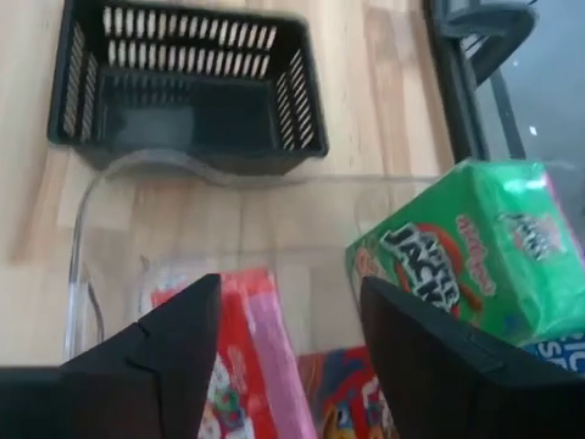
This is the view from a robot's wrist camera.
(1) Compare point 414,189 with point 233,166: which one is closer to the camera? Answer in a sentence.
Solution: Point 233,166 is nearer.
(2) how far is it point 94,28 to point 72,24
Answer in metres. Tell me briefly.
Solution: ~0.021 metres
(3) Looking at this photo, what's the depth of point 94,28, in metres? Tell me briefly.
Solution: 0.245 metres, roughly.
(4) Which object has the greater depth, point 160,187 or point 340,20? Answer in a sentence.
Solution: Point 340,20 lies farther out.
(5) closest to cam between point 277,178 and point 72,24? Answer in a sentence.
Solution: The nearer one is point 72,24.
